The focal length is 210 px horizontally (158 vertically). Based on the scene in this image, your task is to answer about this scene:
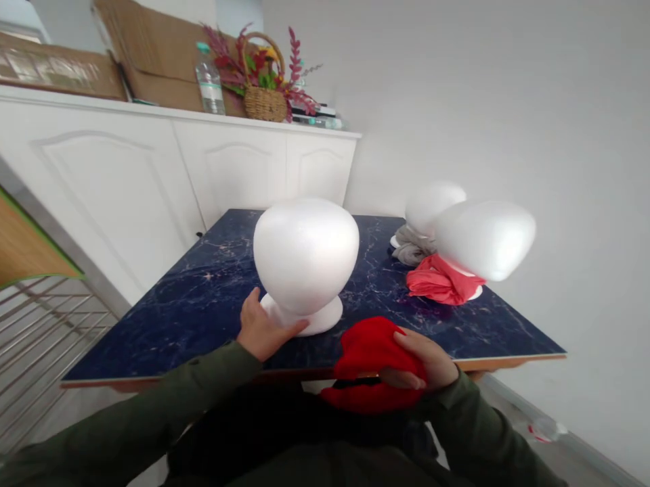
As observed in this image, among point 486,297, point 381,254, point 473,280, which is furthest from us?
point 381,254

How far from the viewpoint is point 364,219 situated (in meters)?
0.940

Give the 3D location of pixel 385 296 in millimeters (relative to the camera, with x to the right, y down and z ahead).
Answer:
(142, 164, 490)

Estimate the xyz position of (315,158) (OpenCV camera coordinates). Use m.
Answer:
(-0.043, -0.527, 1.023)

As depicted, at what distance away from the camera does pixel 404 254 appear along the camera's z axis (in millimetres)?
619

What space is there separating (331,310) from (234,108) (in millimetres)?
961

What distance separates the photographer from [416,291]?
1.584 feet

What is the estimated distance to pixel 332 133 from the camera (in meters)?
0.941

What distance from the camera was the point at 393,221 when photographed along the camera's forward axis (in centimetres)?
98.4

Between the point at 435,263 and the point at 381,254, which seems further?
the point at 381,254

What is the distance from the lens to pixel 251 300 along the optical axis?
33.6 cm

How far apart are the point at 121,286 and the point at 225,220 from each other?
2.187 feet

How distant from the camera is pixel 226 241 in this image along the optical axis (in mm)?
665

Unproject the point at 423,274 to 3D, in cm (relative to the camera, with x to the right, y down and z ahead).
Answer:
(22.8, 9.6, 48.4)

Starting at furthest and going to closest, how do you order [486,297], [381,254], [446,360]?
[381,254], [486,297], [446,360]

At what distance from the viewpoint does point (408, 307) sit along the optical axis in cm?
46.3

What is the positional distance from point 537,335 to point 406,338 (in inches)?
17.31

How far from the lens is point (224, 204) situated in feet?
3.096

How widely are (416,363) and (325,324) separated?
20.1cm

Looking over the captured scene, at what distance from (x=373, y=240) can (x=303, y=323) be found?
525 mm

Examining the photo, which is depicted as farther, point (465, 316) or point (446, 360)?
point (465, 316)

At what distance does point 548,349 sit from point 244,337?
0.561 meters

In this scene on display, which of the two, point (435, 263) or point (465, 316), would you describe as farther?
point (435, 263)
